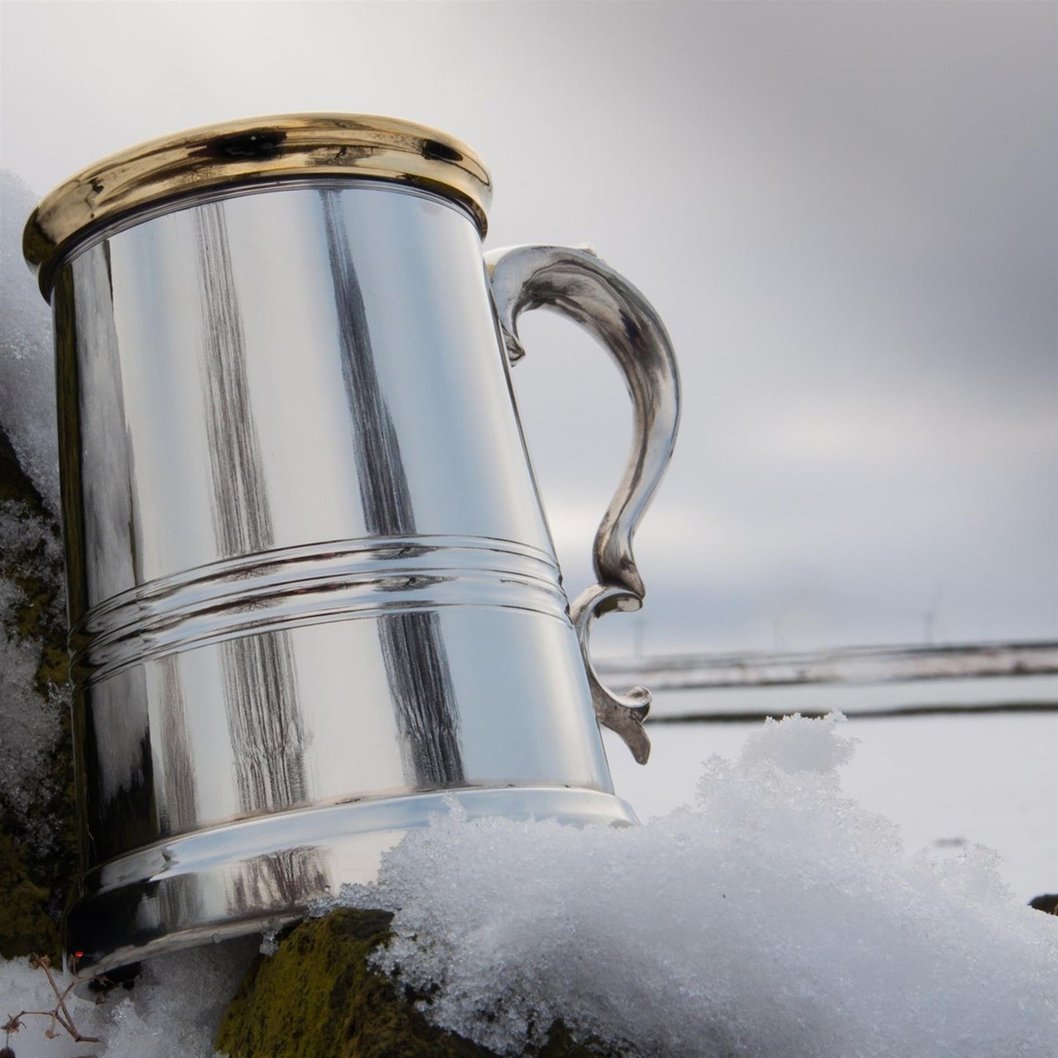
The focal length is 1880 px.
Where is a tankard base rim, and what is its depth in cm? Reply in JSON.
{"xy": [275, 870], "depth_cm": 27.9}
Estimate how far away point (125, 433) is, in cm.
30.8
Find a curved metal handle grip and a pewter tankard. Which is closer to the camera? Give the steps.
Curved metal handle grip: pixel (649, 441), depth ~ 36.7 cm
Pewter tankard: pixel (316, 520), depth ~ 29.3 cm
Depths: 29.3 < 36.7
Closer: pewter tankard
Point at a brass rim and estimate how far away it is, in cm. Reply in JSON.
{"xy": [251, 165], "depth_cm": 30.6}
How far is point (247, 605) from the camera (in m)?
0.29
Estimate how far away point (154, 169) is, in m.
0.31
